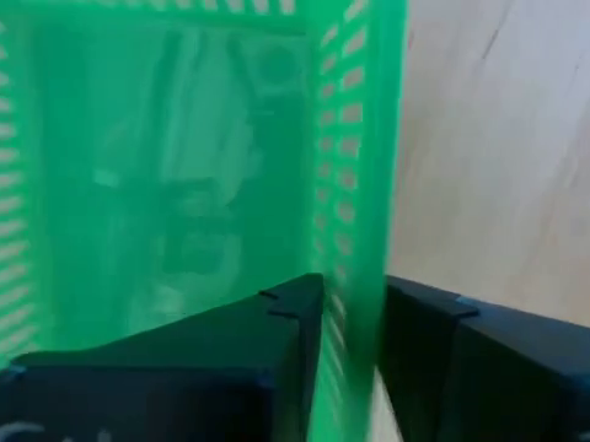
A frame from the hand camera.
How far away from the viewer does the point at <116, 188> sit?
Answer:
12 centimetres
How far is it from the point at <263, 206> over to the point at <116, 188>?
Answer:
5 centimetres
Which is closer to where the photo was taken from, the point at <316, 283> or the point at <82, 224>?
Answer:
the point at <316, 283>
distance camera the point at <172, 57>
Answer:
12 centimetres
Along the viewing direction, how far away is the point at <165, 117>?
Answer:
12 centimetres
